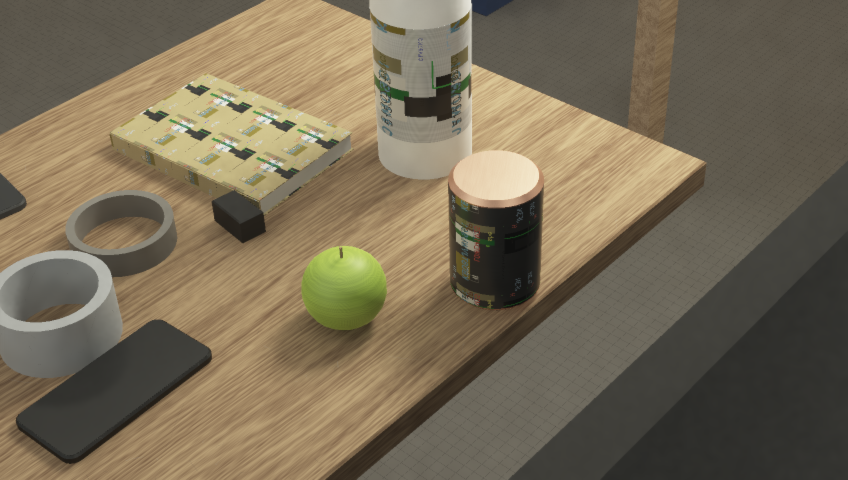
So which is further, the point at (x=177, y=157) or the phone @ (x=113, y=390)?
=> the point at (x=177, y=157)
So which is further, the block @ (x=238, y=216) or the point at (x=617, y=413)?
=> the block @ (x=238, y=216)
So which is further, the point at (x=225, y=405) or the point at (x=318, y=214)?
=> the point at (x=318, y=214)
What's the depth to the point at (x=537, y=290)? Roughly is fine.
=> around 41 in
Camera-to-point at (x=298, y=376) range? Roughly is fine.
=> around 38 in
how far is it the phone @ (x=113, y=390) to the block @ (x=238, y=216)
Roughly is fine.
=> around 8 in
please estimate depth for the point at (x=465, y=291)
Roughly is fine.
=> around 40 in
